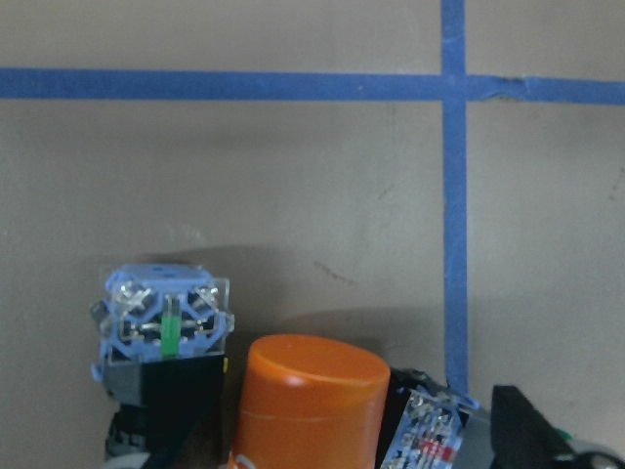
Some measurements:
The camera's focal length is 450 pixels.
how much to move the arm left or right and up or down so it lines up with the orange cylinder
Left: 1.3 cm / up: 1.7 cm.
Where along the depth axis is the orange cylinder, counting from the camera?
Roughly 12.5 cm.
